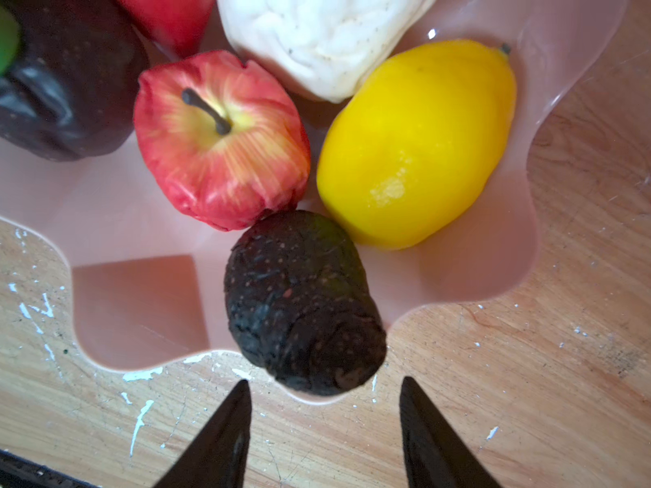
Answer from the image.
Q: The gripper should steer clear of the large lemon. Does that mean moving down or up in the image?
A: down
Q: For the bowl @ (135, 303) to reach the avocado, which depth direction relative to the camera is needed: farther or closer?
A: closer
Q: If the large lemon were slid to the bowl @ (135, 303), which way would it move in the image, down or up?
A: down
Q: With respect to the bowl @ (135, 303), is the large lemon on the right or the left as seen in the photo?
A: right
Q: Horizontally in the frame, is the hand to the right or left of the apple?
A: right
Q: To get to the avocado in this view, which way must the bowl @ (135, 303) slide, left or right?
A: right
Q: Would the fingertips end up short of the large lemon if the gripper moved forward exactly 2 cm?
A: yes
